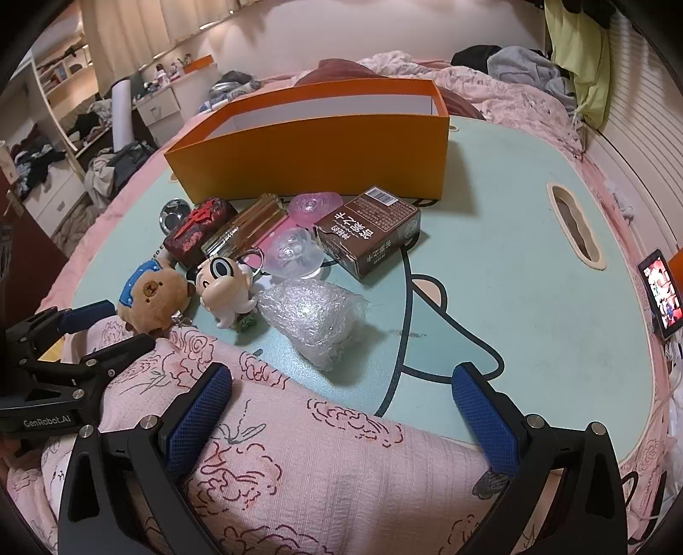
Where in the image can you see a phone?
[661, 293]

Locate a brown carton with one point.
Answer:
(369, 230)

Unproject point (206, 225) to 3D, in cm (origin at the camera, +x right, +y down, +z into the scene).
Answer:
(-10.4, -4.9, 18.1)

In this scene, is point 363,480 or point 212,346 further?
point 212,346

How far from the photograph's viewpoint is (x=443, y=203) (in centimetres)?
19.6

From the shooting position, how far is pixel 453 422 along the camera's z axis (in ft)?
0.37

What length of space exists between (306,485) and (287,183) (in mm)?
208

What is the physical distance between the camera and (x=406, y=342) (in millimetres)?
141

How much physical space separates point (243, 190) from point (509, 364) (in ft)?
0.82

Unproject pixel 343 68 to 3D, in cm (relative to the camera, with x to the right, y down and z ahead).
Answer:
(0.5, -37.2, 32.9)

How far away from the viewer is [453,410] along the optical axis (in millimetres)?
115

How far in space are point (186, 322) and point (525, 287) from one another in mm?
237

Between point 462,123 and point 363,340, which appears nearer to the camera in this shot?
point 363,340

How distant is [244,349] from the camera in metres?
0.16

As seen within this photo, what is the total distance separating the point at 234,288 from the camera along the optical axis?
0.14 m

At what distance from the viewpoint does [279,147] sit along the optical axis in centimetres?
17.6

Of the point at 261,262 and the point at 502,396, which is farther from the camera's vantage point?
the point at 261,262

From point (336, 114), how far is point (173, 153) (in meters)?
0.18

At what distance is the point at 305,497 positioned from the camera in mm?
66
